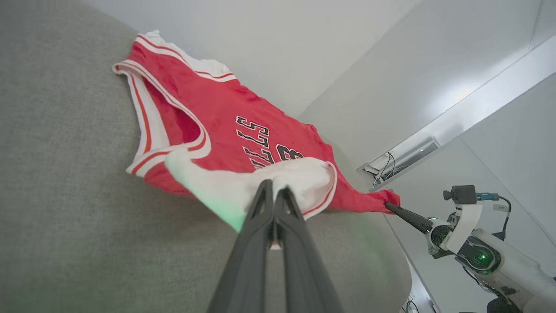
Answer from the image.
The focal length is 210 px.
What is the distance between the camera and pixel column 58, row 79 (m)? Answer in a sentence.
The distance between the lens and pixel column 58, row 79 is 0.175 meters.
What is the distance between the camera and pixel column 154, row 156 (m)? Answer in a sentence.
The distance between the lens and pixel column 154, row 156 is 0.166 meters.
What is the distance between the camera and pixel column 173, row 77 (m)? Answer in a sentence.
The distance between the lens and pixel column 173, row 77 is 0.274 meters.
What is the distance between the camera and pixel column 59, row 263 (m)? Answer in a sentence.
The distance between the lens and pixel column 59, row 263 is 0.113 meters.
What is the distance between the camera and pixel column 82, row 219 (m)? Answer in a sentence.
The distance between the lens and pixel column 82, row 219 is 0.131 meters.
